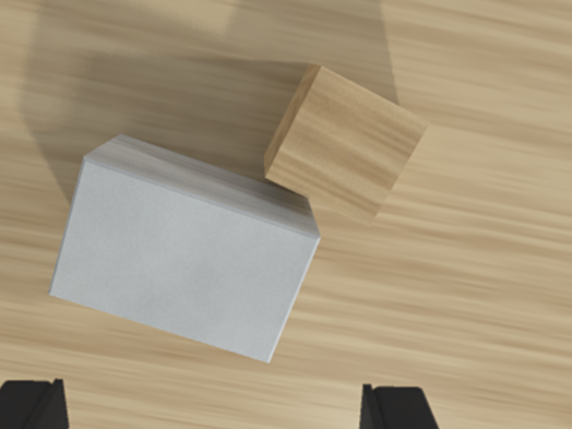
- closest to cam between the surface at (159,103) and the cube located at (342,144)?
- the cube located at (342,144)
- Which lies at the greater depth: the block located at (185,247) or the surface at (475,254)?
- the surface at (475,254)
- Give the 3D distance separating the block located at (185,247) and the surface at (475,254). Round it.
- 5 in
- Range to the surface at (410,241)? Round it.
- 9 in
